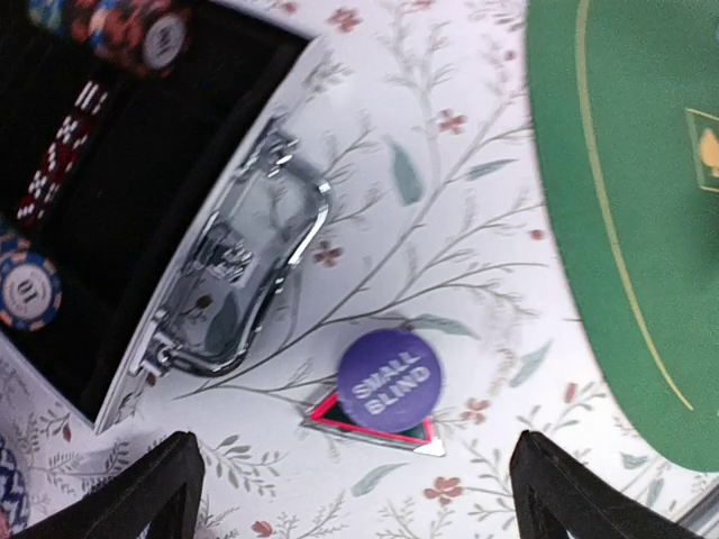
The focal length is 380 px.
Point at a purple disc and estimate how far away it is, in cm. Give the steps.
Location: (390, 371)
Opposite edges: (338, 381), (442, 381)
Apparent size = 442 - 338 = 104 px
Real size ≈ 4.4 cm
Distance = focal length * real size / apparent size = 380 * 4.4 / 104 = 16.1 cm
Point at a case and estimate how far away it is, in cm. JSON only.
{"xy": [191, 191], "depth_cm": 13.5}
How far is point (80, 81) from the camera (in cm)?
15.6
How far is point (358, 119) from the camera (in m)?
0.17
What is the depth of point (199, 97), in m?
0.16
